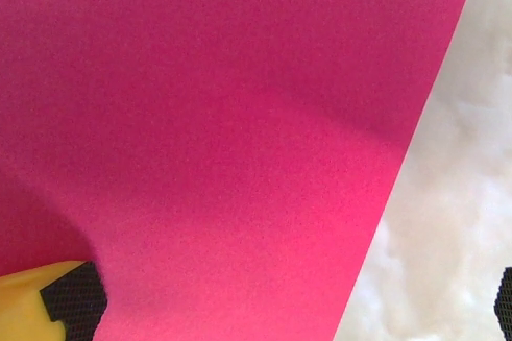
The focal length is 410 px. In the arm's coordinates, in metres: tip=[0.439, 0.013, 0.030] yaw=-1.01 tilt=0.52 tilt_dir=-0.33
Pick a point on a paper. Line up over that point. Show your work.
Paper: at (208, 90)
Where the gripper would land: (274, 258)
Error right in the picture ≈ -0.016 m
Error up in the picture ≈ 0.044 m
Picture right, in the arm's axes = (cos(yaw), sin(yaw)) = (cos(-1.01), sin(-1.01)) = (0.532, -0.847)
Picture up, in the arm's axes = (-sin(yaw), cos(yaw)) = (0.847, 0.532)
Move = error right × picture right + error up × picture up = -0.016 × (0.532, -0.847) + 0.044 × (0.847, 0.532) = (0.029, 0.037) m
Target = tip + move = (0.439, 0.013) + (0.029, 0.037) = (0.468, 0.050) m
Length of the move = √(0.029² + 0.037²) = 0.047 m
Lined up before moving (within 0.02 m)? 0.047 ≥ 0.02, so no
